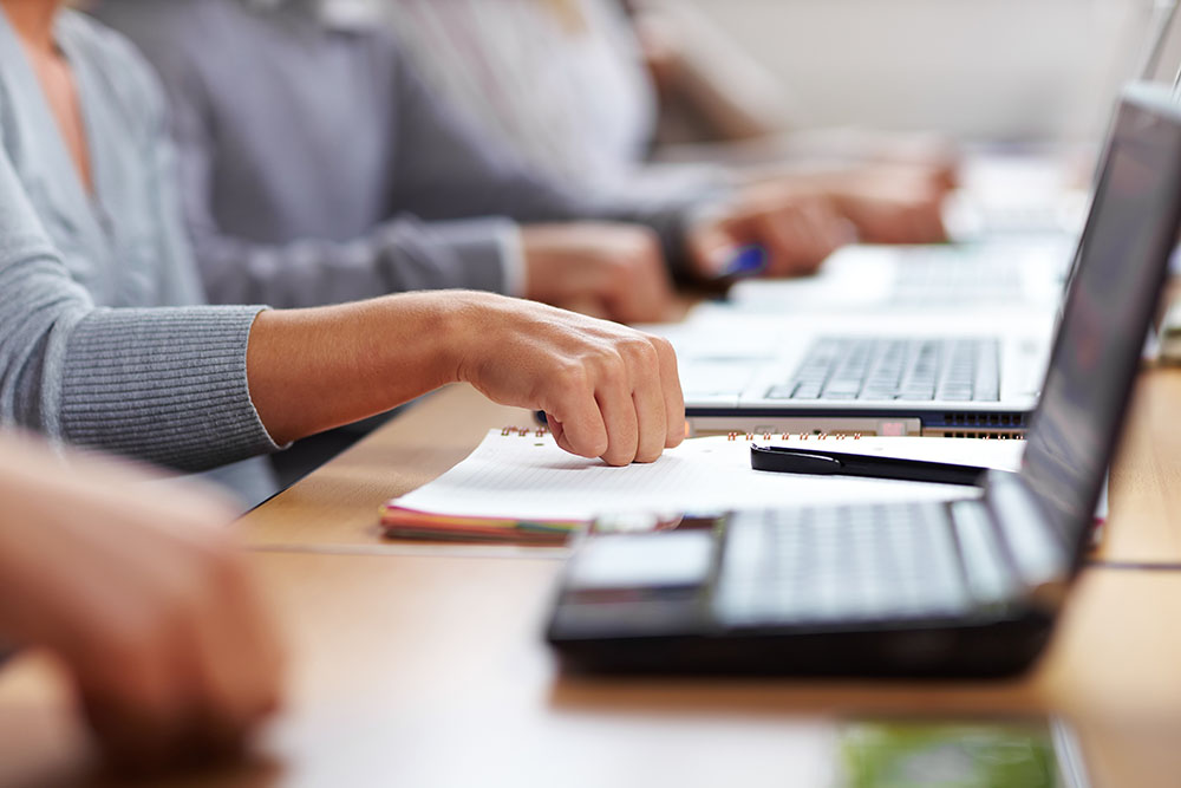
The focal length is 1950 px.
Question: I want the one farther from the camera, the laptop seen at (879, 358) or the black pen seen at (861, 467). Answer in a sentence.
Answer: The laptop is further.

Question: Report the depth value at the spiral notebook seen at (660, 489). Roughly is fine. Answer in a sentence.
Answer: The depth is 95 centimeters.

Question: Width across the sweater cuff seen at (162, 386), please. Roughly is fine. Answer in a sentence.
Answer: I'd estimate 10 centimeters.

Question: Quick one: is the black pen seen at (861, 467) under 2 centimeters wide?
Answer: yes

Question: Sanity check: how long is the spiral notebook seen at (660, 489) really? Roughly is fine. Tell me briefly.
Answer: Around 31 centimeters, longest side.

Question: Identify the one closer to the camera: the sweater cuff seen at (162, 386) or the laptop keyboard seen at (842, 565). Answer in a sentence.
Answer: The laptop keyboard is nearer the lens.

